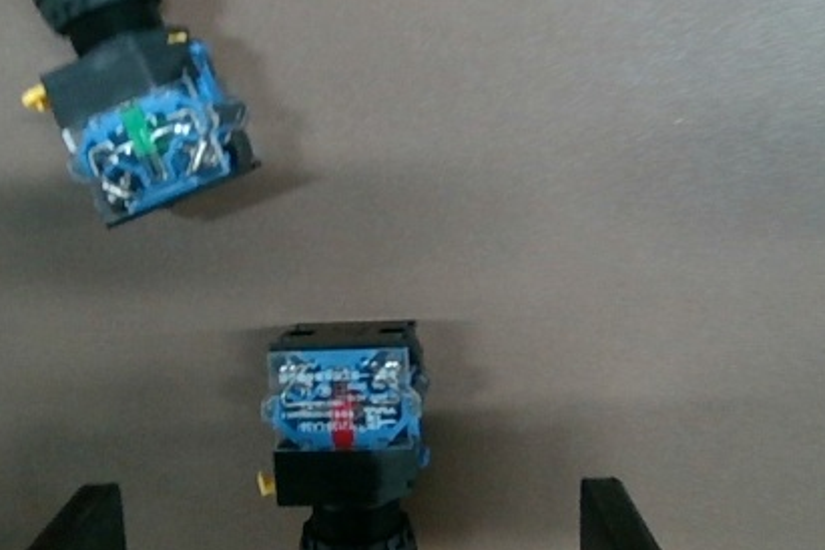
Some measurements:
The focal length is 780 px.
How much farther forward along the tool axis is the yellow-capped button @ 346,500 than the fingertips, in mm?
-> 16mm
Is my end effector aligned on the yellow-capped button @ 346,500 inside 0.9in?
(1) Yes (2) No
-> 1
